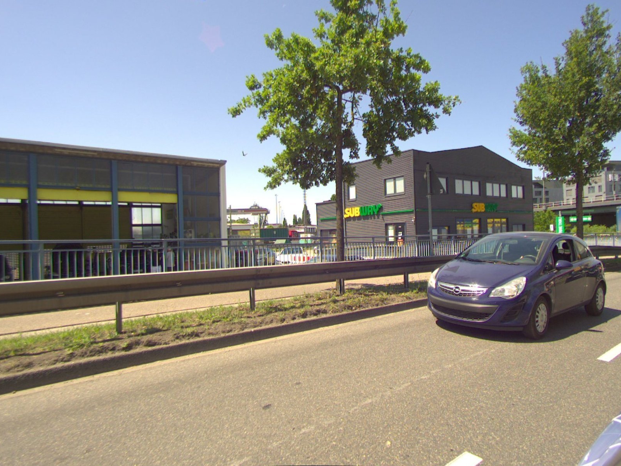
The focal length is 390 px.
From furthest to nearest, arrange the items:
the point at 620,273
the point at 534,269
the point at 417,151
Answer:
the point at 417,151 > the point at 620,273 > the point at 534,269

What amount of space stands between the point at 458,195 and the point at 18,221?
1165 inches

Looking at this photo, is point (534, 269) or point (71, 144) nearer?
point (534, 269)

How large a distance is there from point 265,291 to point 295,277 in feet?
9.00

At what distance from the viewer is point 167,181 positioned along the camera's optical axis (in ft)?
65.5

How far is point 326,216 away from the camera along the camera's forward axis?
32.6m

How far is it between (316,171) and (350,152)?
1054mm

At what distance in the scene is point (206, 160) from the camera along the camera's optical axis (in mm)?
20451

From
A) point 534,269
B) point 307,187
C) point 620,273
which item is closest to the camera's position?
point 534,269

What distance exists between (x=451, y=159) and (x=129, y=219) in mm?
23954

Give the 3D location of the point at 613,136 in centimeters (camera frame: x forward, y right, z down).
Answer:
(1405, 1119, -342)

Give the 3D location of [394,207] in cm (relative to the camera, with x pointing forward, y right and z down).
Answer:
(2678, 588, -174)

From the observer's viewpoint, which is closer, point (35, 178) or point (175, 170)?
point (35, 178)

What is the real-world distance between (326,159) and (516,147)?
11.6m

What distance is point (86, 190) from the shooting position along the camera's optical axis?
17.7m

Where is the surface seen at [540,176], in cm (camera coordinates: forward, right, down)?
(1502, 906, -212)

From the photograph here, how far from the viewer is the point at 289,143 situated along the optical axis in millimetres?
8556

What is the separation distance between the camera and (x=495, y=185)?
32.0 m

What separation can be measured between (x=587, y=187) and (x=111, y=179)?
20640mm

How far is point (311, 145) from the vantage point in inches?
361

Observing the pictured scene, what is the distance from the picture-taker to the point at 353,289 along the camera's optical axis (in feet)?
27.7

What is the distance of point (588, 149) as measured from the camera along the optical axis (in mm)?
13193
